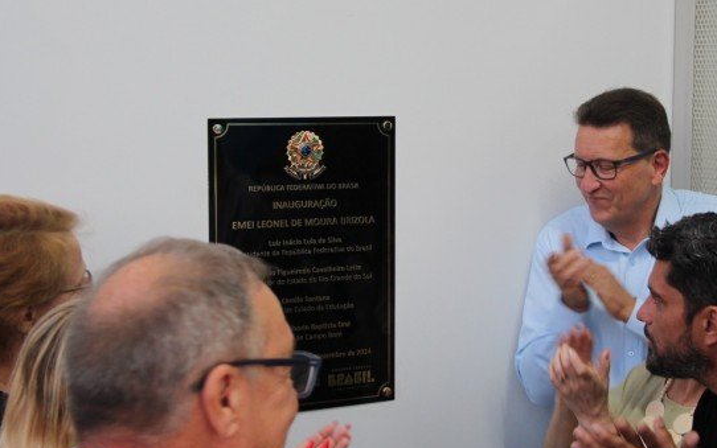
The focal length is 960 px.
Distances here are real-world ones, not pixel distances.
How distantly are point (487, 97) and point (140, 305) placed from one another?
6.63ft

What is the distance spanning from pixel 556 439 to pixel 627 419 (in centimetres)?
28

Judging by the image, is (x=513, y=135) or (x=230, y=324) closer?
(x=230, y=324)

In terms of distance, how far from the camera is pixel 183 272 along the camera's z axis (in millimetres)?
1353

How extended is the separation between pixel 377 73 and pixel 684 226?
3.58 ft

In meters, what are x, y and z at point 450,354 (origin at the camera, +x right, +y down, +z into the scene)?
(0.31, 0.43, 3.20)

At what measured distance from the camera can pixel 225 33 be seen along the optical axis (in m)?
2.79

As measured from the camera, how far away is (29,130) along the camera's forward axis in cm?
263

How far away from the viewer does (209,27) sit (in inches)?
109

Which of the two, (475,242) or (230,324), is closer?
(230,324)

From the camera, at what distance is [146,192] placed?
2.77 metres

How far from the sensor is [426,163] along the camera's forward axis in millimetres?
3082

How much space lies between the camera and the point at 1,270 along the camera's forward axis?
218 centimetres

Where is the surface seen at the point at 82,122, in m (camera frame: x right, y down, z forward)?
(-0.76, -0.28, 2.68)

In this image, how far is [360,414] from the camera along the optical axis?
3087 mm

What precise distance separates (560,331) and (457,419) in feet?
1.52

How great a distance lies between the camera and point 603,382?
2.44 meters

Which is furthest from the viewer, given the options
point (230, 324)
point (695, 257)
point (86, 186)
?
point (86, 186)

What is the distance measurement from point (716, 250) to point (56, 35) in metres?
1.80

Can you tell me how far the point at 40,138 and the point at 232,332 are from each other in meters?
1.53

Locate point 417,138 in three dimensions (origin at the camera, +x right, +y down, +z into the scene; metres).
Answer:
(0.19, -0.27, 3.06)

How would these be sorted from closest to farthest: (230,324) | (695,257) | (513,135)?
(230,324) → (695,257) → (513,135)

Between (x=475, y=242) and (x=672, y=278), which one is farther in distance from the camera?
(x=475, y=242)
